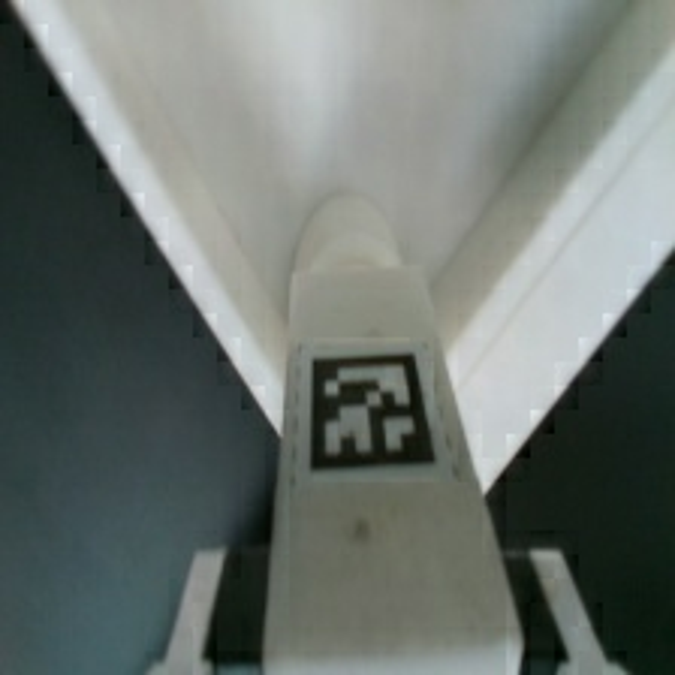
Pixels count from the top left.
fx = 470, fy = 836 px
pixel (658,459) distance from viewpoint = 6.8 in
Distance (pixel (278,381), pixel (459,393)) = 2.0 in
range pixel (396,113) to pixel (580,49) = 2.1 in
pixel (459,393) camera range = 5.2 in
